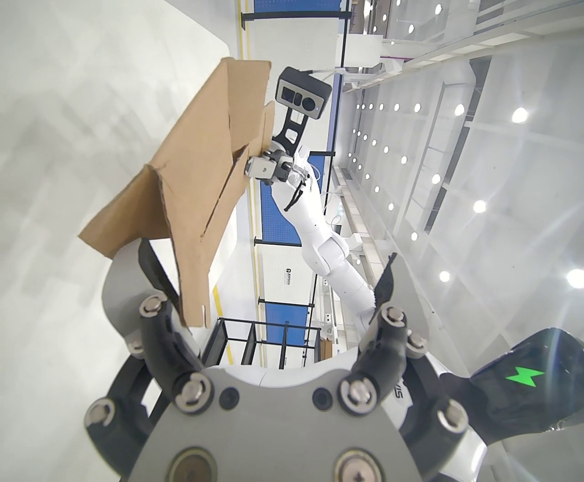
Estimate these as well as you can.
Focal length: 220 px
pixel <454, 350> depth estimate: 139.8 in
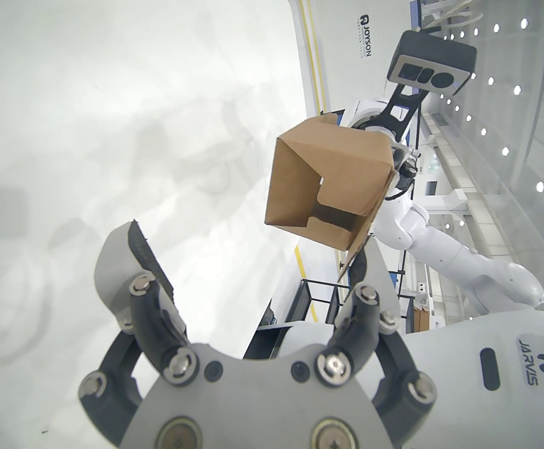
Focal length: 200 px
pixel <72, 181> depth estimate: 5.9 in
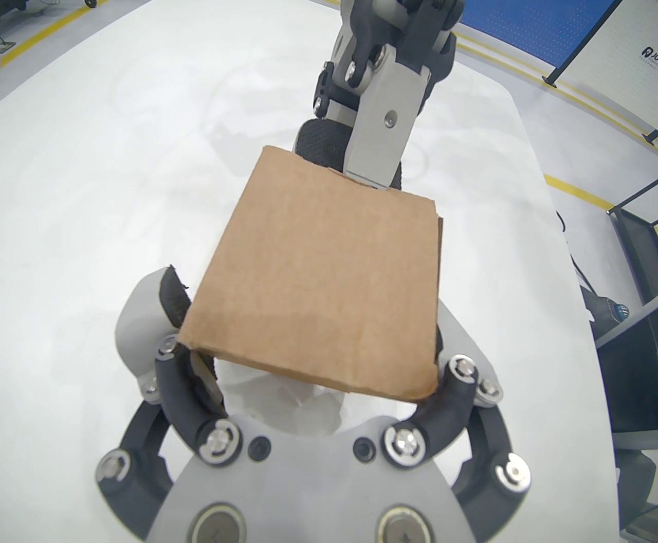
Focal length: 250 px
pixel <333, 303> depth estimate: 3.4 in
